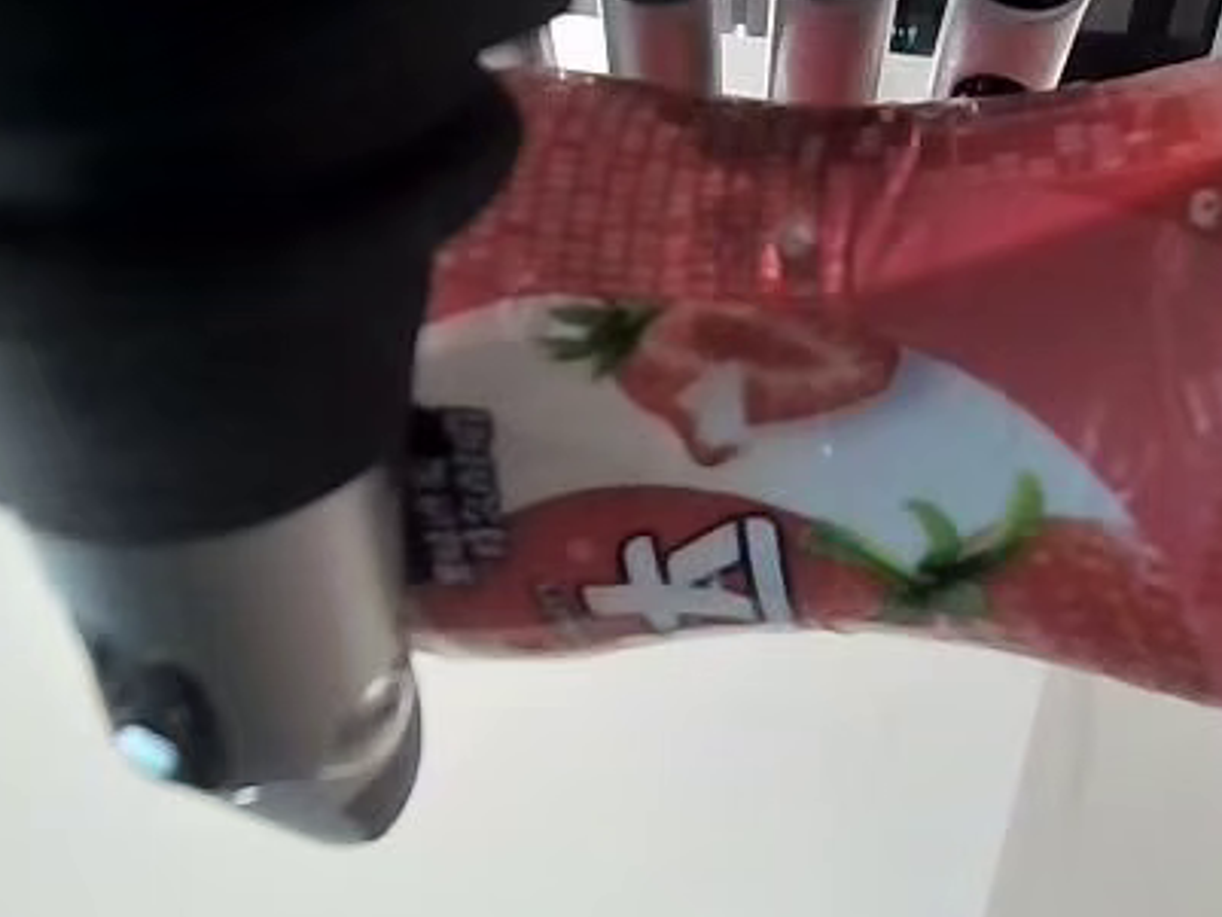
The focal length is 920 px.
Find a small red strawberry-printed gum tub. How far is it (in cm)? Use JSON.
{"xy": [1022, 376], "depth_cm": 8.0}
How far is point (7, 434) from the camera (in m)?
0.055
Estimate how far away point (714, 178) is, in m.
0.090
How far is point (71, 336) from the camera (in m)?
0.051
